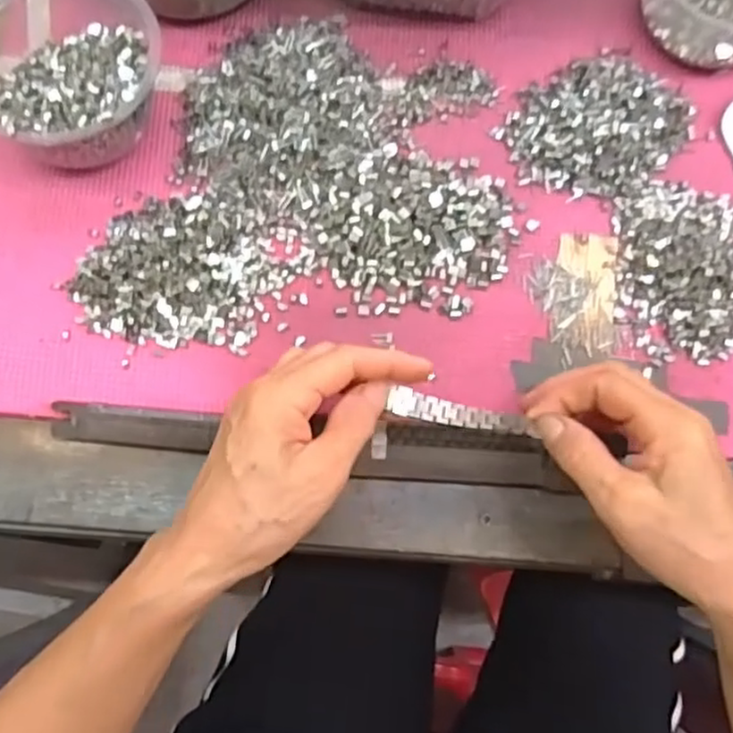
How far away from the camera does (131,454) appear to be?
15.78 inches

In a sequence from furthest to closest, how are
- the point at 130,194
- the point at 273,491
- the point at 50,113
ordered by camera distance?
the point at 130,194 → the point at 50,113 → the point at 273,491

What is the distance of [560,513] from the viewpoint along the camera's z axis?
0.395m

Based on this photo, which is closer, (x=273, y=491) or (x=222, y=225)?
(x=273, y=491)

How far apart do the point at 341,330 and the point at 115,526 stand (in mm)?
167

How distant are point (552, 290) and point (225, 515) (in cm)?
24.1

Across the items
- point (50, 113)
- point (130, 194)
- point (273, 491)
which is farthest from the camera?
point (130, 194)

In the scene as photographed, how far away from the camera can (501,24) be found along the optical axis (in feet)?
1.582

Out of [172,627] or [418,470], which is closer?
[172,627]

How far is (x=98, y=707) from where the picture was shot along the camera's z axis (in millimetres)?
298

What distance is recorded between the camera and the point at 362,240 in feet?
1.388

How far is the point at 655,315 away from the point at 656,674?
0.268m

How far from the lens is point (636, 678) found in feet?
1.657

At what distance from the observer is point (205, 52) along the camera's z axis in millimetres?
464

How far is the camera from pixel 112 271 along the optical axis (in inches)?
15.95

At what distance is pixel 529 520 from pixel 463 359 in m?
0.098

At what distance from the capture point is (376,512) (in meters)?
0.397

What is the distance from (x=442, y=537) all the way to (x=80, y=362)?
0.228m

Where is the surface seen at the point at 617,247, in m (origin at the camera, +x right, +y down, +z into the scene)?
(0.153, -0.073, 0.434)

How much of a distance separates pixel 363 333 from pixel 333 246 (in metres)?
0.057

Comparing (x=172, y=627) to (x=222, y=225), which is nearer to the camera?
(x=172, y=627)

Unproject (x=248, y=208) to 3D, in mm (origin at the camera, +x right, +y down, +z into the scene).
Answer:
(-72, -96, 427)

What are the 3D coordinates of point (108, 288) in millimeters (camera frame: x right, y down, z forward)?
(-149, -45, 405)
